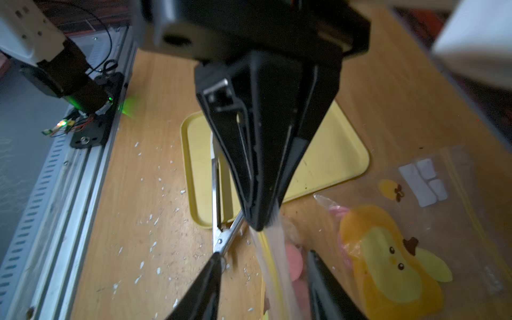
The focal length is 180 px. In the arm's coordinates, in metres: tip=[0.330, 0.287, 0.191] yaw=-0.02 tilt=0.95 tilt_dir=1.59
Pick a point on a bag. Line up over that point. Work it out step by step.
Bag: pixel (374, 222)
Spot straight below the gripper: (267, 259)
Gap right in the picture ≈ 0.136 m
Gap up in the picture ≈ 0.041 m
Picture right, in the arm's axes = (cos(yaw), sin(yaw)) = (cos(-0.02), sin(-0.02)) = (1.000, -0.020)
Picture up, in the arm's axes = (-sin(yaw), cos(yaw)) = (0.020, 1.000)
Move = gap right × picture right + gap up × picture up = 0.136 × (1.000, -0.020) + 0.041 × (0.020, 1.000) = (0.137, 0.038) m
Target = tip + move = (0.330, 0.287) + (0.137, 0.038) = (0.467, 0.325) m
Length of the move = √(0.137² + 0.038²) = 0.142 m
Lined up before the move (within 0.02 m)? 0.142 ≥ 0.02, so no
